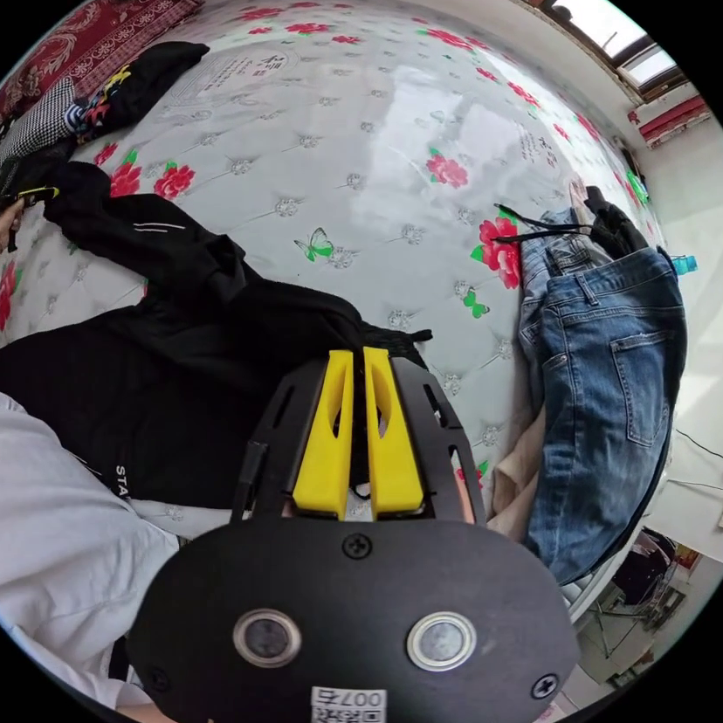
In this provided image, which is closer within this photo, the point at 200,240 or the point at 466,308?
the point at 200,240

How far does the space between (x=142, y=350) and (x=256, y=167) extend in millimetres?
432

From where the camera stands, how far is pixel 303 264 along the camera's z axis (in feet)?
1.326

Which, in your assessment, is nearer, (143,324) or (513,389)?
(143,324)

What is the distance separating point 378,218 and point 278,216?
190 millimetres

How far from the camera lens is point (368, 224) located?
0.423 meters

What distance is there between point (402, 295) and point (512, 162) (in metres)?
0.595

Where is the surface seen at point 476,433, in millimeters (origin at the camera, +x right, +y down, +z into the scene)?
(239, 149, 467)

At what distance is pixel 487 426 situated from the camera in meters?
0.472

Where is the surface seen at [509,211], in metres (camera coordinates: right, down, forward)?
(0.377, -0.371, 0.484)

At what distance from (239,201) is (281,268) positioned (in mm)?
179

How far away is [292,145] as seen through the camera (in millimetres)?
395

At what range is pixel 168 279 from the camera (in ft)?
1.106

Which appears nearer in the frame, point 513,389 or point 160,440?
point 160,440

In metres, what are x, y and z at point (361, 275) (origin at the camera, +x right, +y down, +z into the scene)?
(0.000, -0.153, 0.421)

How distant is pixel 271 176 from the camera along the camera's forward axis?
15.39 inches

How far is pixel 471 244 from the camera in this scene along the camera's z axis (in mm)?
462

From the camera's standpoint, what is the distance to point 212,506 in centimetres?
36.4

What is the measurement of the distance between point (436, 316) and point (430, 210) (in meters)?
0.230

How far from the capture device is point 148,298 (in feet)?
1.099

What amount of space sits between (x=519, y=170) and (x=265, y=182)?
0.700 m
